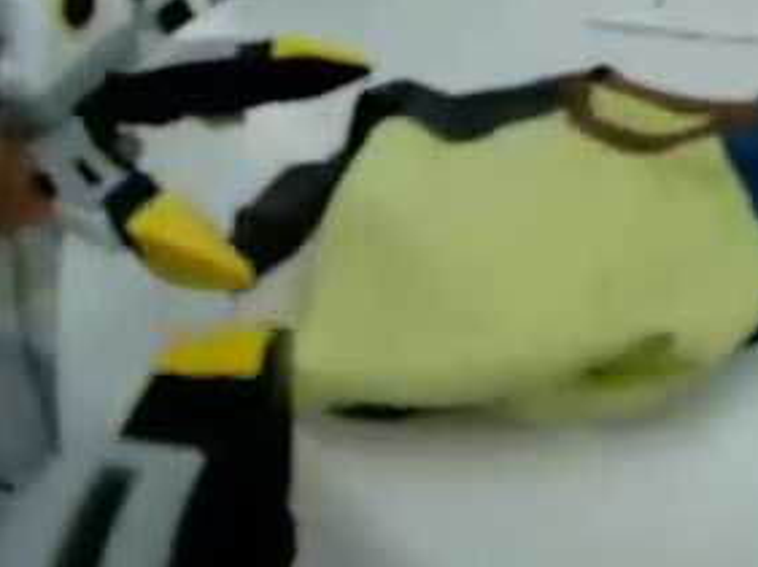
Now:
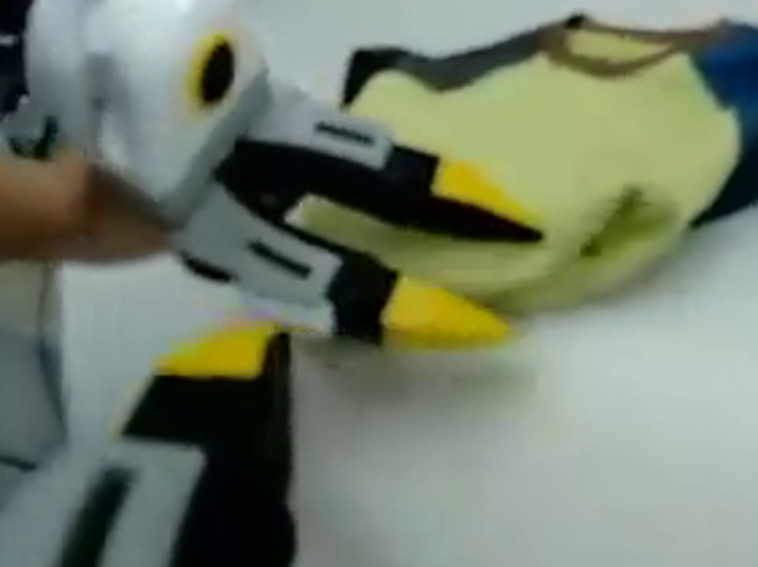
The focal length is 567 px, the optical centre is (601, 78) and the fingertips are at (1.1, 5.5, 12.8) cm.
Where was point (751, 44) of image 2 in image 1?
out of view
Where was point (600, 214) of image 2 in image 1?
[623, 329]
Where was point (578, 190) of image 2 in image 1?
[599, 295]
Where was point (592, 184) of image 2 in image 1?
[614, 291]
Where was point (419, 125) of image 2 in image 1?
[425, 186]
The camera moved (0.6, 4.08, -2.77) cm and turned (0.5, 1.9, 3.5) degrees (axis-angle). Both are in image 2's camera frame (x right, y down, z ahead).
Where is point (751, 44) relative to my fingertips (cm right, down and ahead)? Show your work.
Same point in image 1: out of view, so can't triangulate
Depth by eye ≈ 30.8 cm
Right of the camera ≈ 8.3 cm
Down from the camera ≈ -1.9 cm
From the fingertips = (right, down, depth) - fingertips = (8.3, -1.9, 30.8) - (1.1, 5.5, 12.8) = (7.2, -7.4, 18.0) cm
Would the fingertips close on that exact spot? no
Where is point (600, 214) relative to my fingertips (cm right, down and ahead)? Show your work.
Same point in image 1: (623, 329)
Lens distortion: too large to triangulate
Depth by eye ≈ 22.1 cm
Right of the camera = (x - centre x) * depth / focal length = (600 - 601) * 22.1 / 567 = 0.0 cm
Down from the camera = (y - centre y) * depth / focal length = (214 - 78) * 22.1 / 567 = 5.3 cm
From the fingertips = (right, down, depth) - fingertips = (0.0, 5.3, 22.1) - (1.1, 5.5, 12.8) = (-1.1, -0.2, 9.3) cm
Would the fingertips close on that exact spot? no
